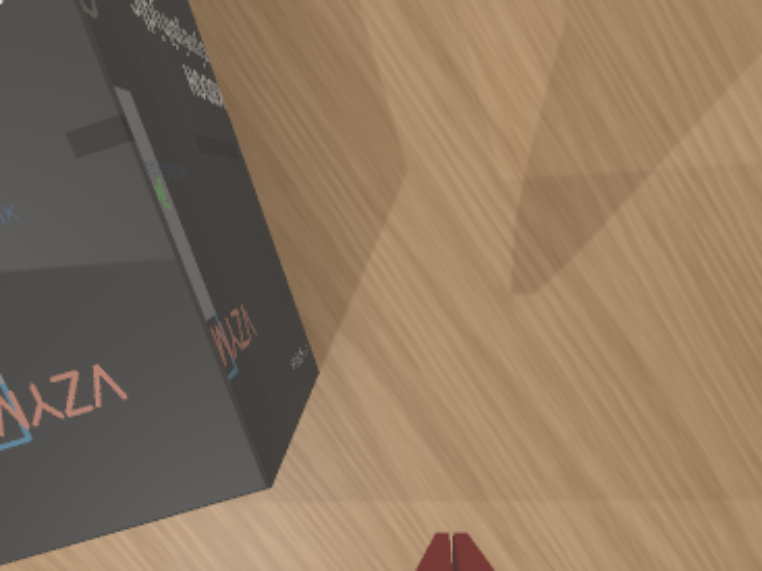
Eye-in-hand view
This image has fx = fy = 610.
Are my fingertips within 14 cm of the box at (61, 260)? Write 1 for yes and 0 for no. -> 1
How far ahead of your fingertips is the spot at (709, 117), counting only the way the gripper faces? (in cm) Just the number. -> 8.0
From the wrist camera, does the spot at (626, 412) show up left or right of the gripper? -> right
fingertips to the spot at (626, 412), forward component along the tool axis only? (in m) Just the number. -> 0.076
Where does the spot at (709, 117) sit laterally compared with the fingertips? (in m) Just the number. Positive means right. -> 0.086
